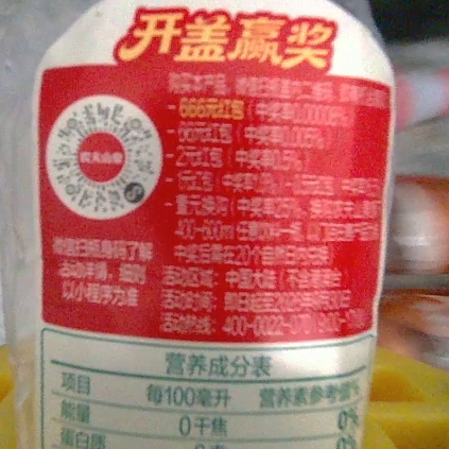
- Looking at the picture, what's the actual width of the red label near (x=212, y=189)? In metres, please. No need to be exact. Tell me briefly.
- A gripper closing on the red label near (x=212, y=189) needs an opening of about 0.04 metres.
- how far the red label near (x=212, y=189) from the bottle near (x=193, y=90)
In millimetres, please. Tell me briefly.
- The red label near (x=212, y=189) and the bottle near (x=193, y=90) sit about 11 millimetres from each other.
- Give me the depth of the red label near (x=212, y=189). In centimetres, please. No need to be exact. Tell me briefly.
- Relative to the camera, the red label near (x=212, y=189) sits at a depth of 5 centimetres.
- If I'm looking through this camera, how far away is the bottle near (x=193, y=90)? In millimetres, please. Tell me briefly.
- The bottle near (x=193, y=90) has a depth from the camera of 46 millimetres.
